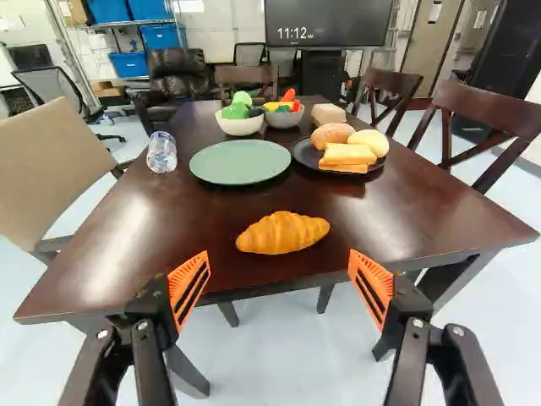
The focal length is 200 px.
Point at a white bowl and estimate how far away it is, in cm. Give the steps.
Position in the image: (243, 127)
Edge pixels: (217, 122), (261, 125)
Span in pixels = √((261 - 217)² + (125 - 122)²) = 44 px
Physical span ≈ 14.4 cm
Depth = focal length · physical span / span in pixels = 200 · 14.4 / 44 = 65.5 cm
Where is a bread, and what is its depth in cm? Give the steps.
Position in the image: (336, 133)
Edge pixels: (311, 141), (352, 128)
Span in pixels = √((352 - 311)² + (141 - 128)²) = 43 px
Physical span ≈ 12.5 cm
Depth = focal length · physical span / span in pixels = 200 · 12.5 / 43 = 58.1 cm
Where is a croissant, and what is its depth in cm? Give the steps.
Position in the image: (282, 232)
Edge pixels: (242, 233), (327, 233)
Span in pixels = 327 - 242 = 85 px
Physical span ≈ 13.0 cm
Depth = focal length · physical span / span in pixels = 200 · 13.0 / 85 = 30.6 cm
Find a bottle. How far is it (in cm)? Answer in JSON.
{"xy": [161, 156], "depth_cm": 47.2}
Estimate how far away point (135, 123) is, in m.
3.344
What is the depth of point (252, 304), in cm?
96.5
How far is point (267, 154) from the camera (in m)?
0.561
